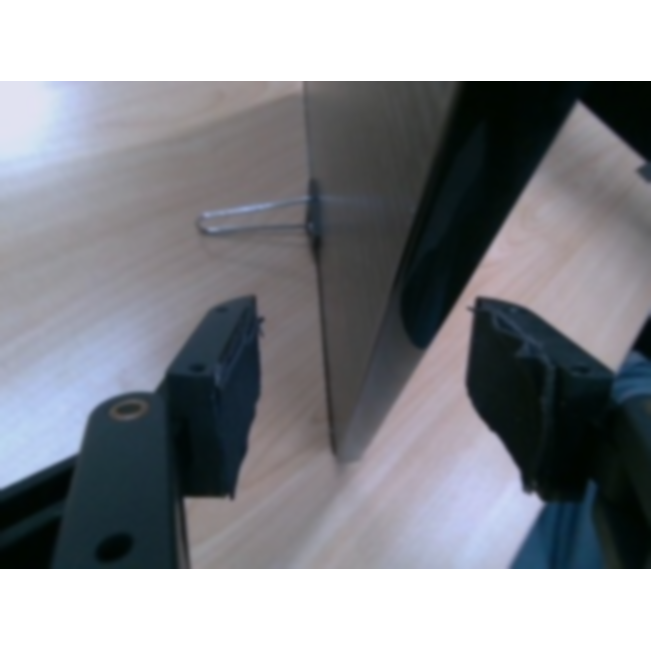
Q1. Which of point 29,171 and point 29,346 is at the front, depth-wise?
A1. Checking point 29,171 against point 29,346, the one with less depth is point 29,346.

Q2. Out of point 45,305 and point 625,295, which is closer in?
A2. For point 45,305 versus point 625,295, closer to the camera is point 45,305.

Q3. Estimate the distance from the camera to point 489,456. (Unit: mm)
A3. The camera is separated from point 489,456 by 263 millimetres.

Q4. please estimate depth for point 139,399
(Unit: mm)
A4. In this image, the depth of point 139,399 is roughly 72 millimetres.

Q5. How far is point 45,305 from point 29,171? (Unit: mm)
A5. Point 29,171 lies at a distance from point 45,305 of about 87 millimetres.

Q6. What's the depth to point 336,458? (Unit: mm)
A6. By my estimate, point 336,458 is 228 millimetres from the camera.

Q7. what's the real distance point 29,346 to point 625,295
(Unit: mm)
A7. Point 29,346 and point 625,295 sit about 441 millimetres from each other.

